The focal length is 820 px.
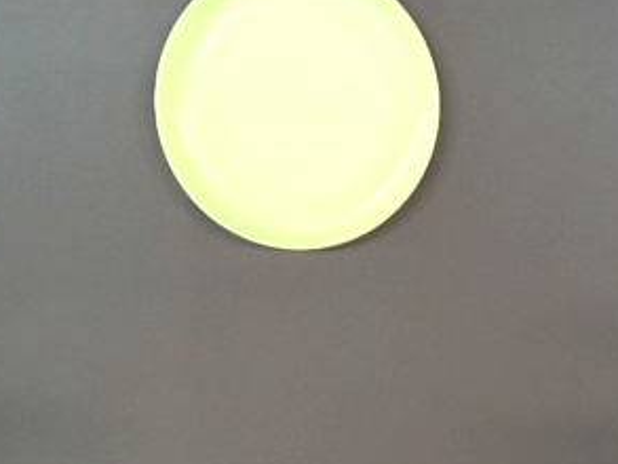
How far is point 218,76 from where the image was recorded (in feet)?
1.851

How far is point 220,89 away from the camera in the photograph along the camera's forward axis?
0.565 meters

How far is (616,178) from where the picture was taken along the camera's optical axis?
1.805 ft

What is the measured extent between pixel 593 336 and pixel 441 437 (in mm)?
132

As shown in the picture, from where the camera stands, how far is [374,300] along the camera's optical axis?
0.575 metres

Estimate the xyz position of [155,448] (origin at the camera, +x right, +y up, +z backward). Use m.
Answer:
(-0.114, -0.160, -0.601)

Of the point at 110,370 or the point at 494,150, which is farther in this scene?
the point at 110,370

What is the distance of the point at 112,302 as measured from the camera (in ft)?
1.938

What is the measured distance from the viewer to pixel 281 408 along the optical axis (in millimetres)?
590

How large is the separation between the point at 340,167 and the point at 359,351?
13.0 centimetres

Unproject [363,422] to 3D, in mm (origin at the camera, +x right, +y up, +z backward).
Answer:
(40, -140, -586)

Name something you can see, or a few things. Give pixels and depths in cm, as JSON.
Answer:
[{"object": "yellow plate", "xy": [298, 104], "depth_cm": 56.2}]

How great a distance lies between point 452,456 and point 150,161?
30.0 cm

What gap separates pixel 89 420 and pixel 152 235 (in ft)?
0.483

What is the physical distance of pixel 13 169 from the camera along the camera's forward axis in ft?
1.920

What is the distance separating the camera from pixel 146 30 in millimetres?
567
